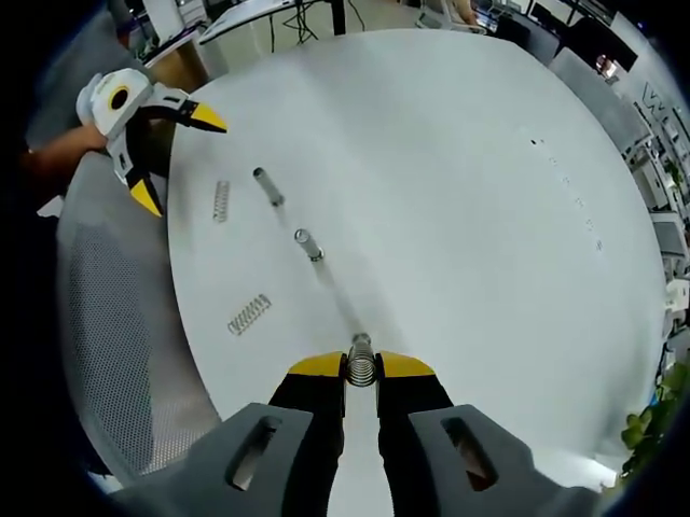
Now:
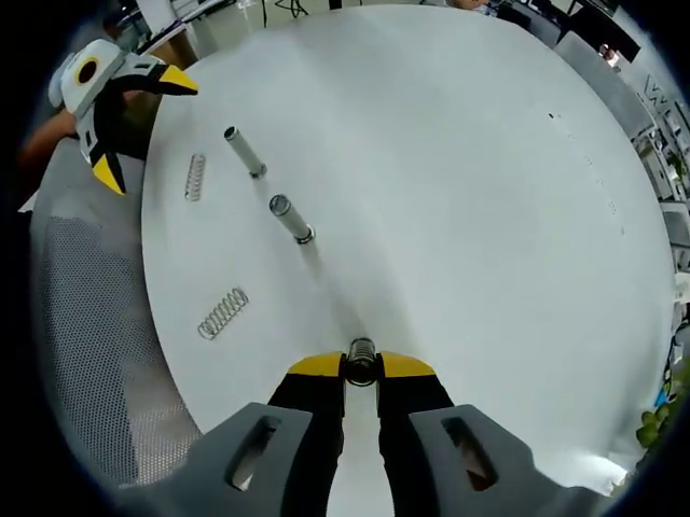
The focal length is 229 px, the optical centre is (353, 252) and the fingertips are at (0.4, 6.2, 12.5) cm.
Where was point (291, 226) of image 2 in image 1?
[307, 248]
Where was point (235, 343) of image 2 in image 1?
[259, 338]
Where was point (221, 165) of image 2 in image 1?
[243, 191]
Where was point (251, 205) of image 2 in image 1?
[272, 229]
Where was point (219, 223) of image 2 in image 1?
[245, 242]
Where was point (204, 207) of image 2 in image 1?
[229, 227]
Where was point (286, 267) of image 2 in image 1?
[302, 281]
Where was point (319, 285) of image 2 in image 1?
[328, 295]
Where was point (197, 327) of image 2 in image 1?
[227, 325]
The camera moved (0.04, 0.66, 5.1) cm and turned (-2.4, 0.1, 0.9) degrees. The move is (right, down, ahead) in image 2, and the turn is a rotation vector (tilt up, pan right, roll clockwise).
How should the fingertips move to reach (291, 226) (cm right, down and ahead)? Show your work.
In image 1: (307, 248)
Lens distortion: too large to triangulate
Depth ≈ 13.3 cm
Right of the camera = (x - centre x) × depth / focal length = (291 - 353) × 13.3 / 229 = -3.6 cm
Down from the camera = (y - centre y) × depth / focal length = (226 - 252) × 13.3 / 229 = -1.5 cm
From the fingertips = (right, down, depth) - fingertips = (-3.6, -1.5, 13.3) - (0.4, 6.2, 12.5) = (-4.0, -7.7, 0.8) cm
Between the fingers? no
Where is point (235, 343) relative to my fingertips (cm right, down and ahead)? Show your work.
In image 1: (259, 338)
Lens distortion: too large to triangulate
Depth ≈ 14.9 cm
Right of the camera ≈ -9.1 cm
Down from the camera ≈ 7.0 cm
From the fingertips = (right, down, depth) - fingertips = (-9.1, 7.0, 14.9) - (0.4, 6.2, 12.5) = (-9.5, 0.8, 2.4) cm
Between the fingers? no
